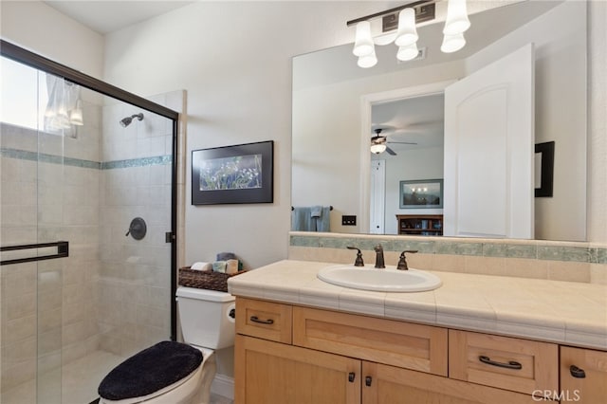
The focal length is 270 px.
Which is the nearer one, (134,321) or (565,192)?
(565,192)

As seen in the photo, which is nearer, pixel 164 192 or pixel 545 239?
pixel 545 239

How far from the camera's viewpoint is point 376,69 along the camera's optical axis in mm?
1478

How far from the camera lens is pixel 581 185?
3.65 feet

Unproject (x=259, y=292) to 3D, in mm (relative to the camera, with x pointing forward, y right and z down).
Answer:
(1089, -177, 364)

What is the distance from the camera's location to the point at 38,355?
1592mm

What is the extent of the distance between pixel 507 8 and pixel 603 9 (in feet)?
1.09

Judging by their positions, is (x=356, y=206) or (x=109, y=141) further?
(x=109, y=141)

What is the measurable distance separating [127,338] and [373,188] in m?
2.17

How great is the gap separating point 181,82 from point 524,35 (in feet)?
6.81

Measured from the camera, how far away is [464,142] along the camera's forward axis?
1.32 meters

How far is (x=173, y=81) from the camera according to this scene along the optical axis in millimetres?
2061

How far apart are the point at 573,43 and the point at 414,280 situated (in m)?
1.20

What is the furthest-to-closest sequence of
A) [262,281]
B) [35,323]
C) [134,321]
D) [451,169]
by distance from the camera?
[134,321], [35,323], [451,169], [262,281]

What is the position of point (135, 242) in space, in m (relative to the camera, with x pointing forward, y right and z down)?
(2.12, -1.32, 0.32)

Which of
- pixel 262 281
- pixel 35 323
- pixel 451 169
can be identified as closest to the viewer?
pixel 262 281

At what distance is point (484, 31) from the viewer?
1288 millimetres

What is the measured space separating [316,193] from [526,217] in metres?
1.01

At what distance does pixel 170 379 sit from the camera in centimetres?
118

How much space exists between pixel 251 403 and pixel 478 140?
154cm

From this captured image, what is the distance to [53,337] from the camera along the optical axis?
1.66 m

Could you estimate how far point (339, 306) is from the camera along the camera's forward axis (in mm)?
955

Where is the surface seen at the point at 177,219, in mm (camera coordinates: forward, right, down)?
(1987, -922, 129)
